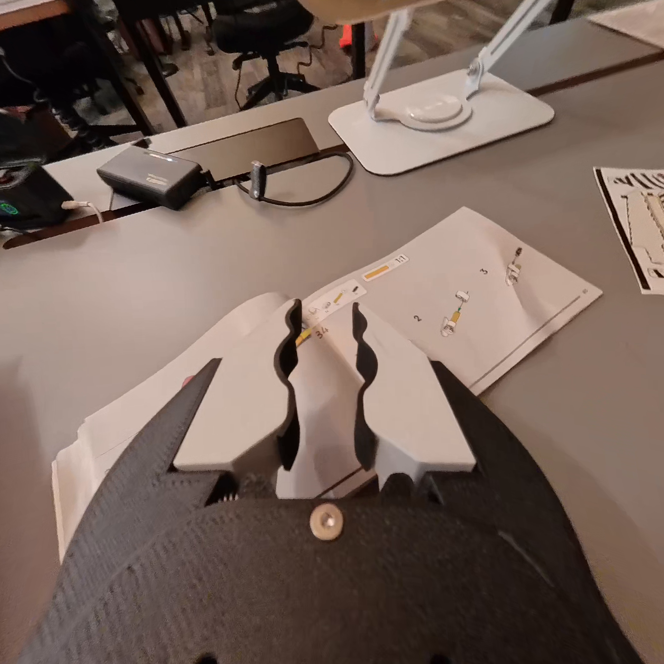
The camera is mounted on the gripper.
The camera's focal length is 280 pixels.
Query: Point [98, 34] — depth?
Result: 1.198 m
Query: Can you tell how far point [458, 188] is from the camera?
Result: 0.274 m
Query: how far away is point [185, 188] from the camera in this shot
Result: 0.305 m
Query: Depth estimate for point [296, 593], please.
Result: 0.042 m
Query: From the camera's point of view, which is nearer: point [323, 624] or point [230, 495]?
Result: point [323, 624]
